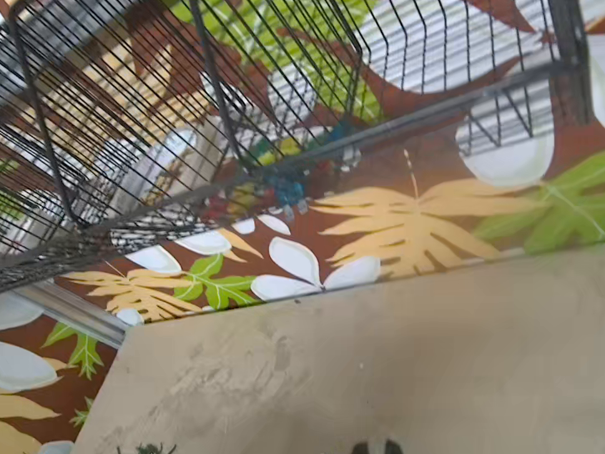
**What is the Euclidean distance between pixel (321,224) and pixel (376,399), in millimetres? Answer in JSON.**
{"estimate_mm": 190}

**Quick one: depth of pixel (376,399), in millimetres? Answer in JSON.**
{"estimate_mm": 440}

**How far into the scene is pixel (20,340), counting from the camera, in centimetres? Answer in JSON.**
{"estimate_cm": 77.6}

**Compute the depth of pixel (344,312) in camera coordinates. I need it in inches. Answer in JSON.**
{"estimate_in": 21.1}

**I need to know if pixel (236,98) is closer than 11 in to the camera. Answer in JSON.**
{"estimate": false}

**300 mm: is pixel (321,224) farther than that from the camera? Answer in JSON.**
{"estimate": true}

